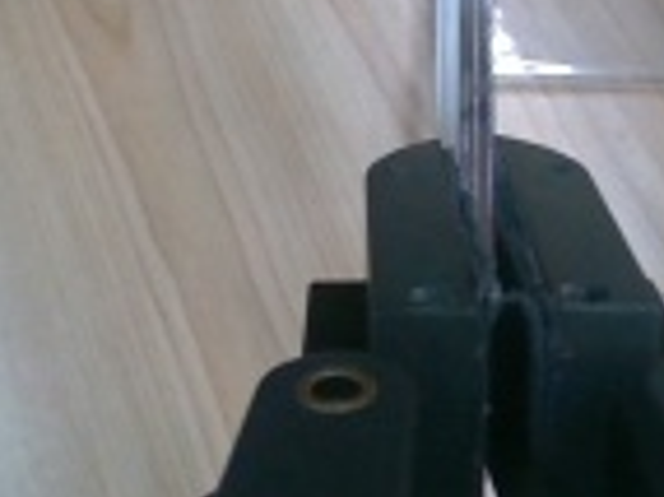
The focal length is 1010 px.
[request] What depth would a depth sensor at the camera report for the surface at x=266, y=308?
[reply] Depth: 24.1 cm.
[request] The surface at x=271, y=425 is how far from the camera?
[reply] 7.2 cm or so.
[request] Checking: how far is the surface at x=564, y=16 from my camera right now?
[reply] Looks like 26.0 cm.
